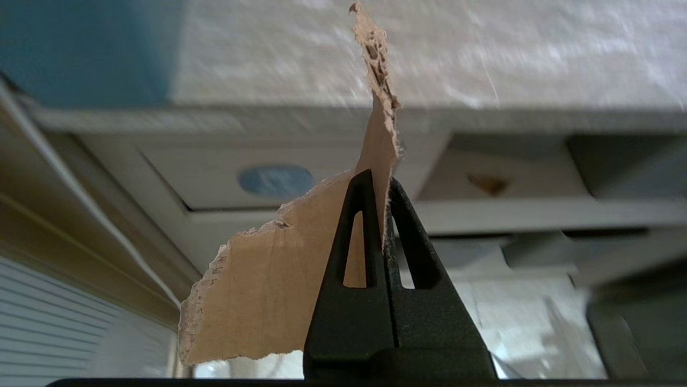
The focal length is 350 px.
**Give me the range from the camera to the point at (98,269). Report lengths in centimetres. No need to be exact.**
51 cm, roughly.

**Please report the distance between the lens and the point at (577,355). Report lengths in centimetres. No need to be exact.**
Estimated at 107 cm.

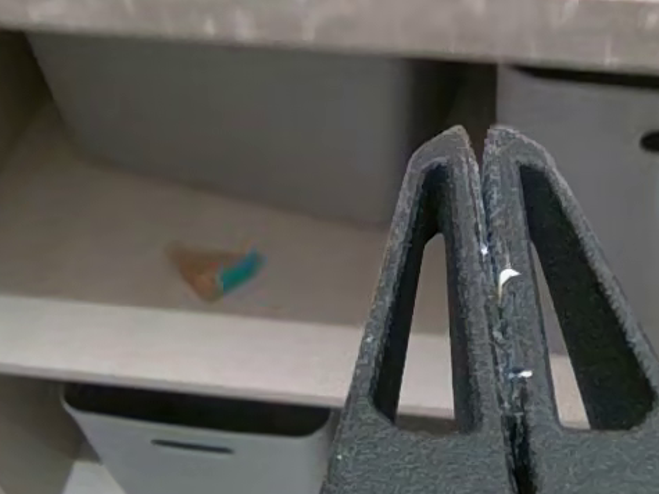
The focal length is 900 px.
**Give me the range from the camera to the point at (106,373). Report lengths in centimetres. No need to be exact.**
74 cm, roughly.

**Please report the distance between the lens and the point at (403,9). Report lengths in centimetres. No need to be exact.**
Estimated at 35 cm.

